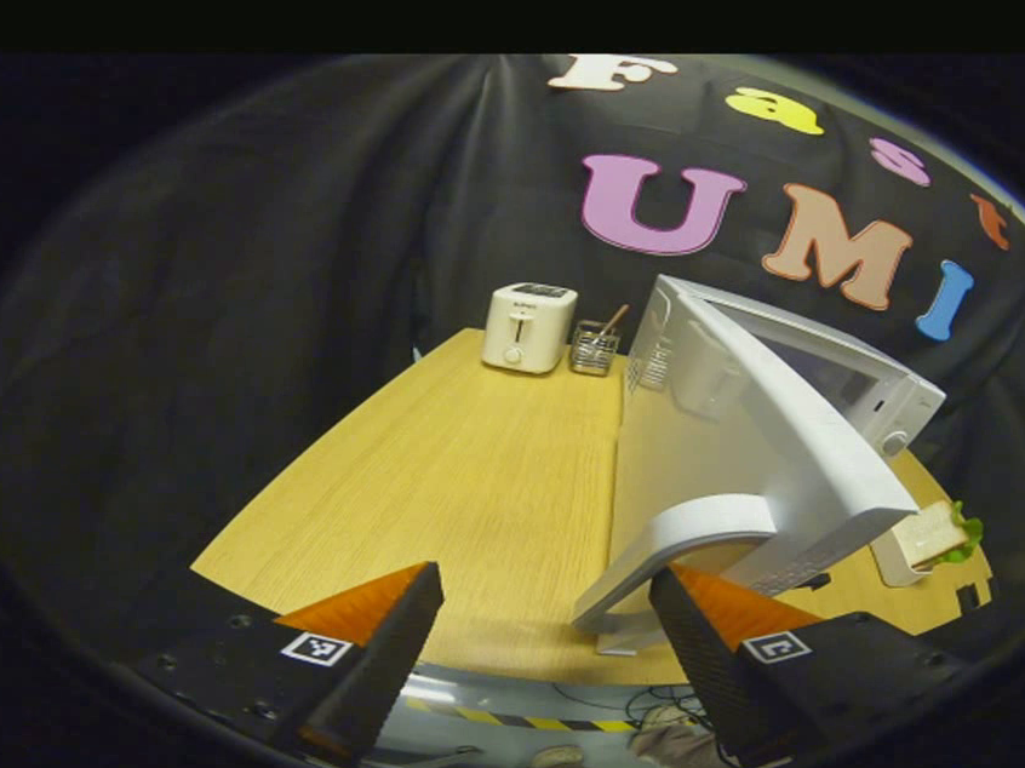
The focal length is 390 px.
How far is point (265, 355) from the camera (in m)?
0.445
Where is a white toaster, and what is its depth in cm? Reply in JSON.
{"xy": [531, 308], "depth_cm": 55.2}
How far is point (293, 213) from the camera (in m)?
0.370
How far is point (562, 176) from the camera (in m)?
0.600
